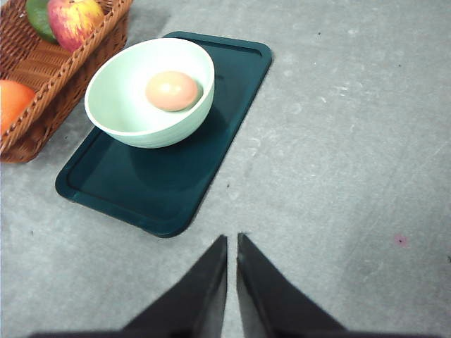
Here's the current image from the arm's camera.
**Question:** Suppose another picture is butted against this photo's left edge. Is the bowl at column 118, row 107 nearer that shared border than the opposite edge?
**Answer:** yes

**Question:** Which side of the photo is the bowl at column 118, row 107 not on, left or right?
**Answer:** right

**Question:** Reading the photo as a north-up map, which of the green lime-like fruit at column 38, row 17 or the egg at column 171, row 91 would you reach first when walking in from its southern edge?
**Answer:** the egg

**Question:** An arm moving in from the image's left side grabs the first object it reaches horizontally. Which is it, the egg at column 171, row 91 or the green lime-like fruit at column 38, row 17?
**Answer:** the green lime-like fruit

